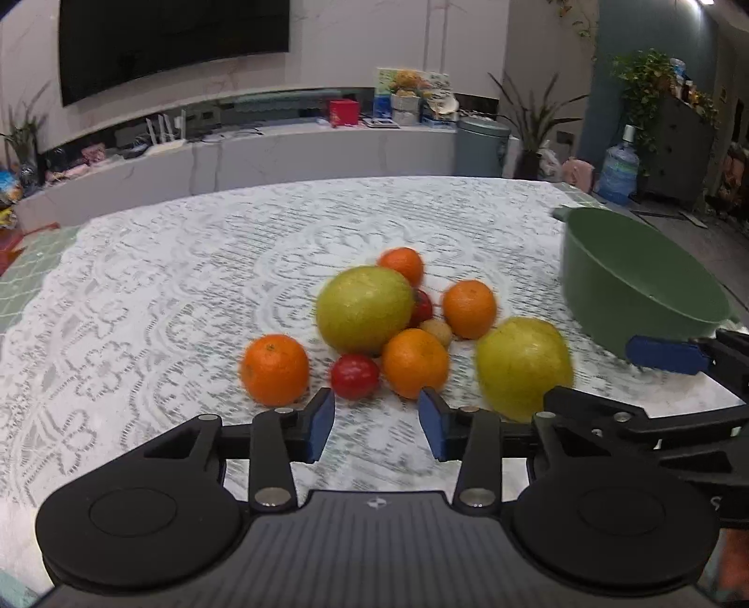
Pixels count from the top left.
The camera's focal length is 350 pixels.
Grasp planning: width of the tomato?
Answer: Approx. 32 millimeters
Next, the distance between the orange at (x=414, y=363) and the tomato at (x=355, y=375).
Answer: Approx. 38 millimeters
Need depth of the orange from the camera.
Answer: Approx. 211 millimeters
